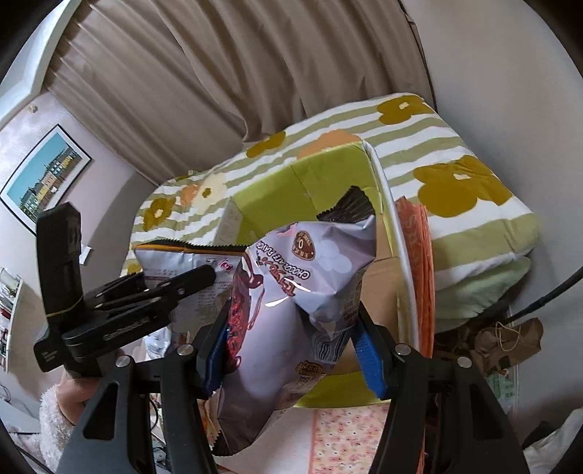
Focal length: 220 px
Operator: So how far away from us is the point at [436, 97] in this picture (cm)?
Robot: Roughly 81.4 centimetres.
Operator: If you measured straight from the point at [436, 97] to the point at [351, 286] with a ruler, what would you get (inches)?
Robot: The distance is about 53.2 inches.
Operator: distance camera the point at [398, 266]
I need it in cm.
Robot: Its depth is about 28.1 centimetres.
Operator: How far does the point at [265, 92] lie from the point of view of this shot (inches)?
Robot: I'd say 41.1 inches.
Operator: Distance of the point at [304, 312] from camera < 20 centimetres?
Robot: yes
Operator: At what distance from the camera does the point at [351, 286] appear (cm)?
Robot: Estimated at 7.8 centimetres.
